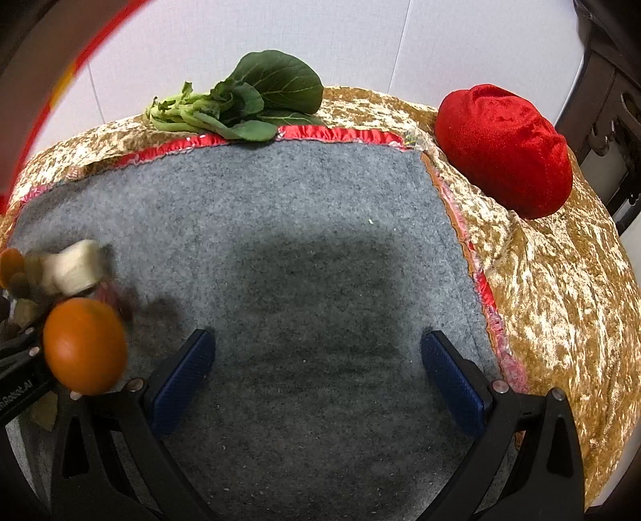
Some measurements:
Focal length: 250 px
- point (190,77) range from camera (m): 0.189
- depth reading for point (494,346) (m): 0.099
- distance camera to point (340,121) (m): 0.199
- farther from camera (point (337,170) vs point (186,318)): point (337,170)
